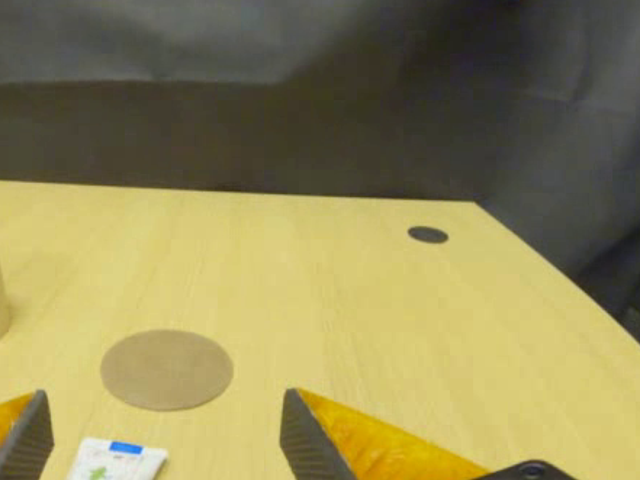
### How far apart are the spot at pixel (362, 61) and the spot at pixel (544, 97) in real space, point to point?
Roughly 11.7 inches.

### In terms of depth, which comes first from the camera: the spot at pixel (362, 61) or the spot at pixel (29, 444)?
The spot at pixel (29, 444).

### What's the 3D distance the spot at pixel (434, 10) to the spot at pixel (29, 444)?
Somewhere around 26.7 inches.

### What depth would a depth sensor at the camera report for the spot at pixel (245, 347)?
The depth is 14.0 inches.

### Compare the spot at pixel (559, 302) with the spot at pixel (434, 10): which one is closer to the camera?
The spot at pixel (559, 302), I think.

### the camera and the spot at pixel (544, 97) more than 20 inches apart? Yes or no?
Yes

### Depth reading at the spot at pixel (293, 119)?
Depth: 25.2 inches.

